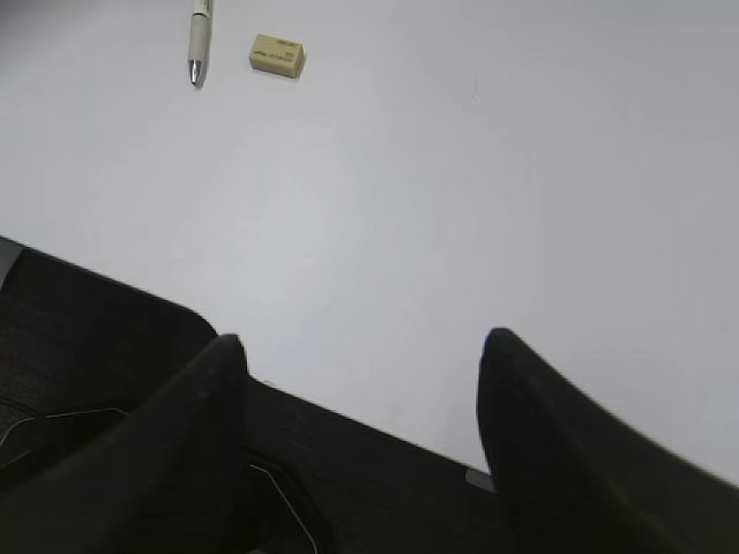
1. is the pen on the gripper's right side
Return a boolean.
False
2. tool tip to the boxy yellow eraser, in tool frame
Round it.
6 cm to the left, 4 cm up and 30 cm forward, relative to the hand.
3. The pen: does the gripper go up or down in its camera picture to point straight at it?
It's up.
